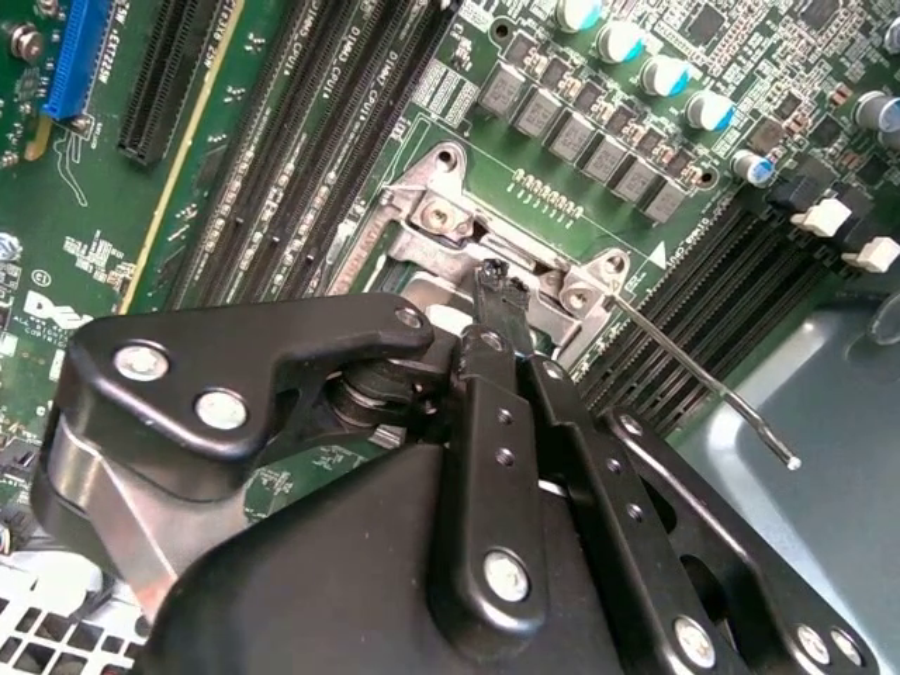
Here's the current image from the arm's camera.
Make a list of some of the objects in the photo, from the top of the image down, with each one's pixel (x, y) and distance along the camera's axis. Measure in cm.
1. blue connector: [87, 23]; 12.1 cm
2. black expansion slot: [182, 30]; 12.4 cm
3. black memory slot: [431, 31]; 12.8 cm
4. black memory slot: [378, 38]; 12.8 cm
5. silver cylindrical capacitor: [618, 41]; 12.4 cm
6. silver cylindrical capacitor: [663, 75]; 12.7 cm
7. silver cylindrical capacitor: [708, 110]; 13.1 cm
8. silver cylindrical capacitor: [878, 111]; 13.4 cm
9. black memory slot: [286, 130]; 13.8 cm
10. silver cylindrical capacitor: [889, 141]; 14.0 cm
11. green motherboard: [156, 155]; 13.6 cm
12. silver cylindrical capacitor: [750, 166]; 13.8 cm
13. white plastic connector: [827, 217]; 13.4 cm
14. white plastic connector: [878, 255]; 14.0 cm
15. black expansion slot: [751, 269]; 15.8 cm
16. black expansion slot: [191, 277]; 15.4 cm

